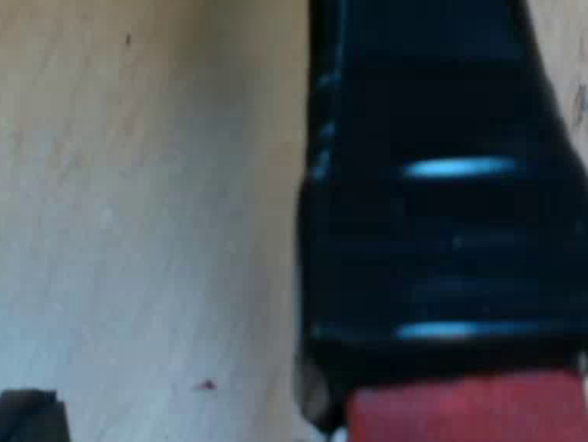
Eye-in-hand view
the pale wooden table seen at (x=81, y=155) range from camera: 26.4 cm
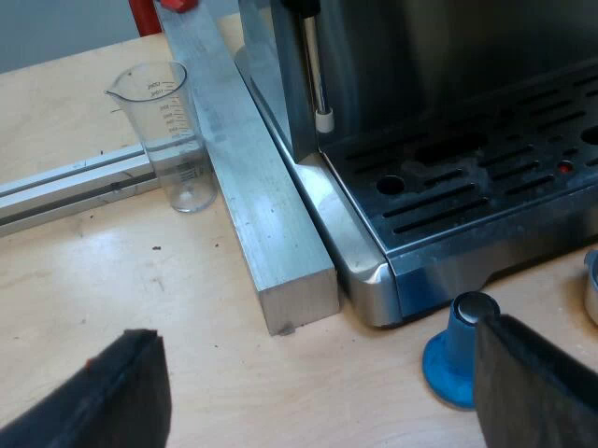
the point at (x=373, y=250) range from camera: 35.1 cm
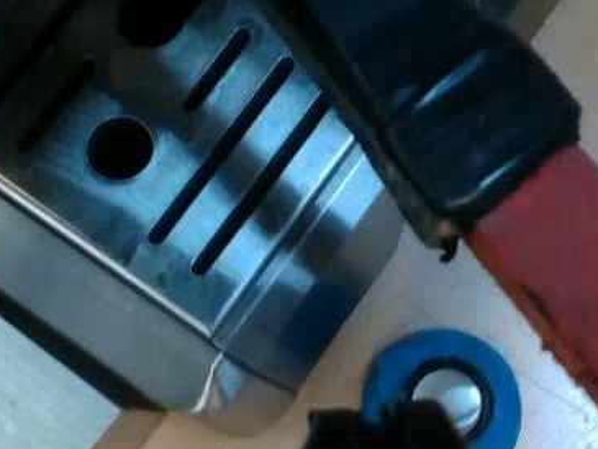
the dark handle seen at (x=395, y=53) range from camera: 13.7 cm
